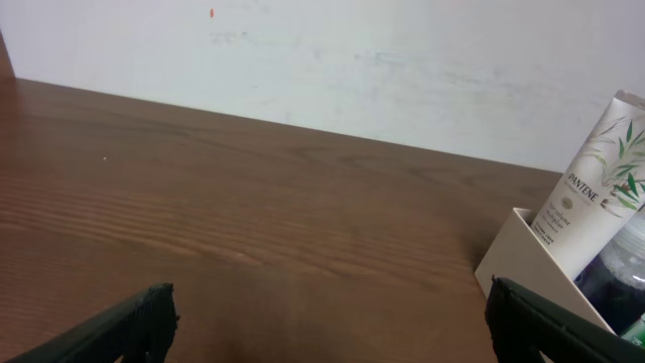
[INFO] the white Pantene tube left-right relation to gripper: right
[INFO] axial distance tip to the white Pantene tube: 13.7cm
